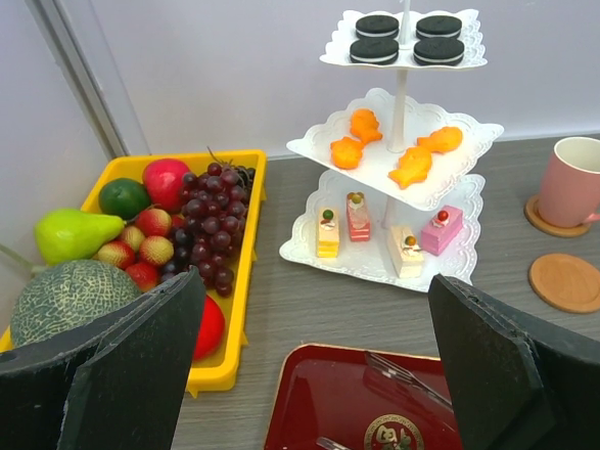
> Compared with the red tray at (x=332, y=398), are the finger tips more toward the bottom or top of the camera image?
Top.
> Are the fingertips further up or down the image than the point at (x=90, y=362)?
Up.
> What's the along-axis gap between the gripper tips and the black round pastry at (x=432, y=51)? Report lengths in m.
Roughly 0.276 m.
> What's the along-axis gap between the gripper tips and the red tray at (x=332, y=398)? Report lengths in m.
Roughly 0.053 m.
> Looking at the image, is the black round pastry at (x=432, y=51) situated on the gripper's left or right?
Right.
